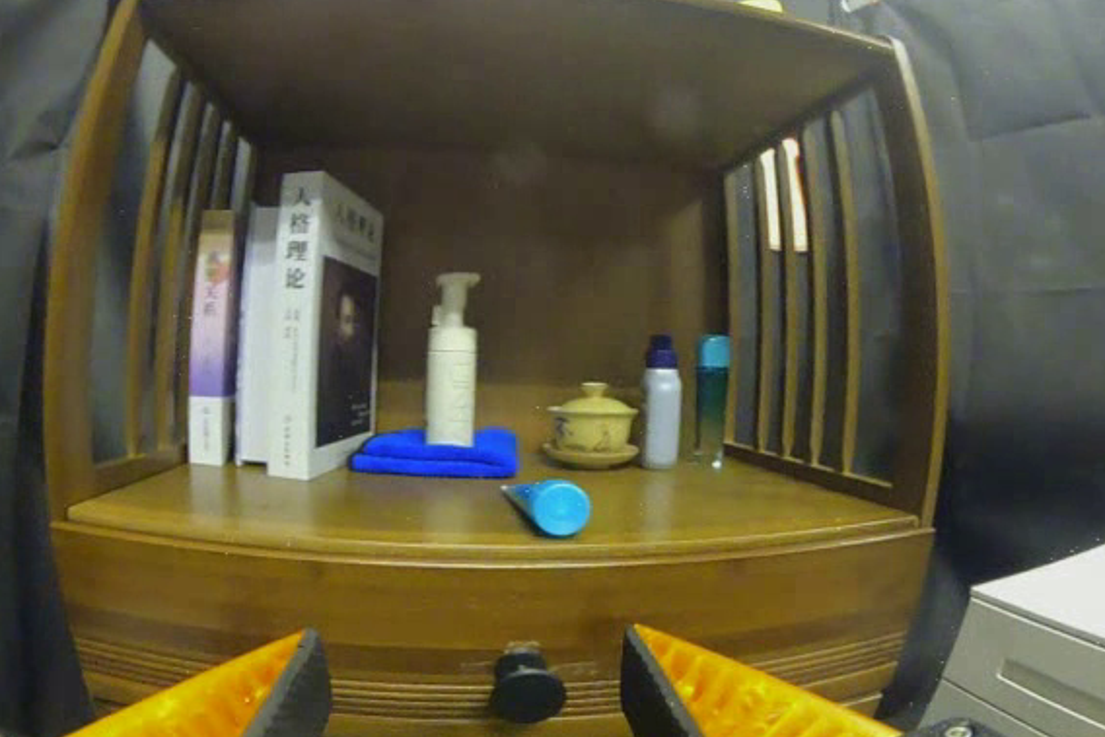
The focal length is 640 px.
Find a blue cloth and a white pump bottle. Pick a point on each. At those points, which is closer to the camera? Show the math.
Blue cloth: at (397, 454), depth: about 53.3 cm
White pump bottle: at (448, 337), depth: about 58.8 cm
Compare the depths: 53.3 < 58.8
Closer to the camera: blue cloth
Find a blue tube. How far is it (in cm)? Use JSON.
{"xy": [553, 502], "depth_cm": 35.6}
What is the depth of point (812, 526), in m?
0.351
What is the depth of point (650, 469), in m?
0.572
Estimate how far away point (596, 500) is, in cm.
43.6
